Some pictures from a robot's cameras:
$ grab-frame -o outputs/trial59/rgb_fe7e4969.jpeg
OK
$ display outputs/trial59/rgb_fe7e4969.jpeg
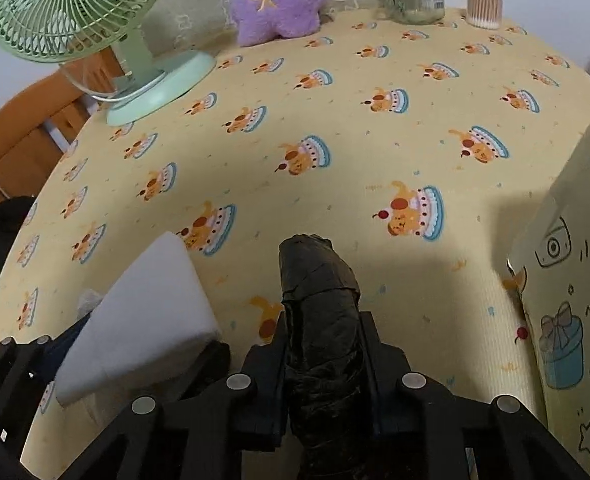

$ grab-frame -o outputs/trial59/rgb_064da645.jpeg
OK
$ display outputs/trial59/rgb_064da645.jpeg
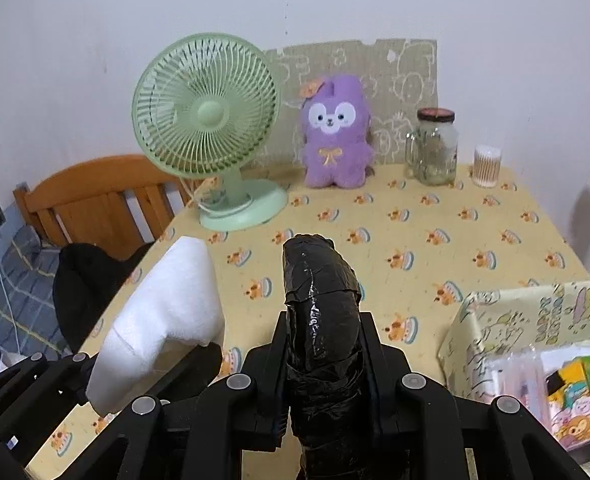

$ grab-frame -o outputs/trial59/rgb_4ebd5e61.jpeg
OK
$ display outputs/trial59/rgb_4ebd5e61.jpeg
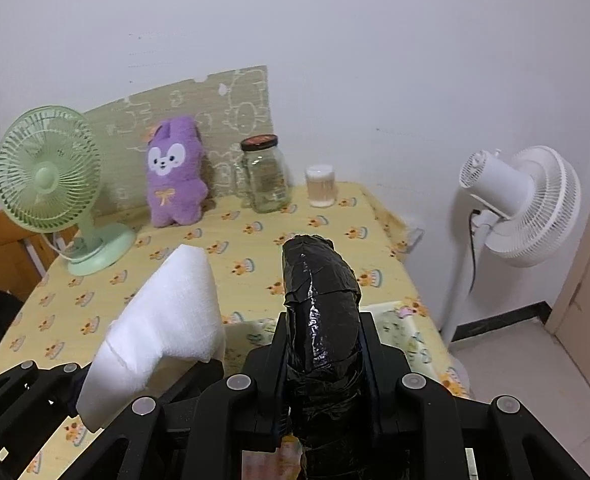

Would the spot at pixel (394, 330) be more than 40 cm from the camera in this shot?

no

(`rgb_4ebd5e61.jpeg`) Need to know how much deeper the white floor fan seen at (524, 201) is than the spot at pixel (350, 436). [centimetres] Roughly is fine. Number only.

44

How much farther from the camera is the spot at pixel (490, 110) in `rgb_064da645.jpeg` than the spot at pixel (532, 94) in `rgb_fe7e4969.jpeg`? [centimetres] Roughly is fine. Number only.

34

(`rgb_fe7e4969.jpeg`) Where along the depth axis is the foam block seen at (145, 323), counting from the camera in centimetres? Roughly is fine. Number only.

12

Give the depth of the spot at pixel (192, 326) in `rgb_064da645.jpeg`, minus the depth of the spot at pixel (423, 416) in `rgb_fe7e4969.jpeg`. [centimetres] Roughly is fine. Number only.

6

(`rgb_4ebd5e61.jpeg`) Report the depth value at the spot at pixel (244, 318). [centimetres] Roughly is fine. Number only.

37

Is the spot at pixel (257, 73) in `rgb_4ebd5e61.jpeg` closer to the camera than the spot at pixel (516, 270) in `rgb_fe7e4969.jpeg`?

no

